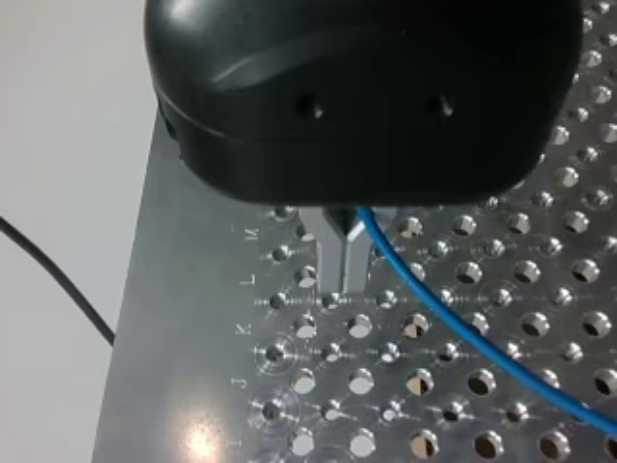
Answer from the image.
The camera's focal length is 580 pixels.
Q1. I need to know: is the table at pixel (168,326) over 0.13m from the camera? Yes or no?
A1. yes

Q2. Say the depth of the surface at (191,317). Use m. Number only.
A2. 0.220

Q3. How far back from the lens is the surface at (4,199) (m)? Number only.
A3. 0.279

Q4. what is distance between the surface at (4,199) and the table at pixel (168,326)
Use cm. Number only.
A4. 12.1

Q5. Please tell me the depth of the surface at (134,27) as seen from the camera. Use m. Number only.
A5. 0.325

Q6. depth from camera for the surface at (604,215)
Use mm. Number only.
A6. 221

